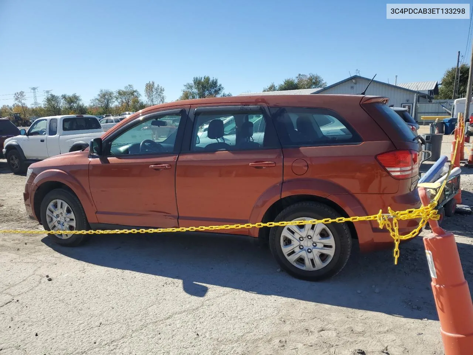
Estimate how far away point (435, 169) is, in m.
3.27
